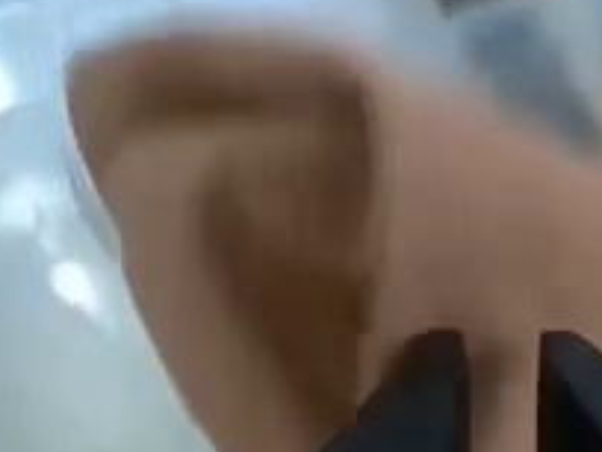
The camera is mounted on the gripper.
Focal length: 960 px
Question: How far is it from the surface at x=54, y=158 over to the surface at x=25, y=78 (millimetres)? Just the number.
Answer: 36

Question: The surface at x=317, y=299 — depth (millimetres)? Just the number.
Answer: 127

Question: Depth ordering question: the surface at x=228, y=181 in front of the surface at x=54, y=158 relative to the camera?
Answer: yes

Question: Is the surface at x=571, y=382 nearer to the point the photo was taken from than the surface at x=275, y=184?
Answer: yes

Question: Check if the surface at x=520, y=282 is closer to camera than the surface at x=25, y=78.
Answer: yes

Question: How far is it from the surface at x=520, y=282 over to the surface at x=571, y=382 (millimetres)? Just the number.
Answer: 34

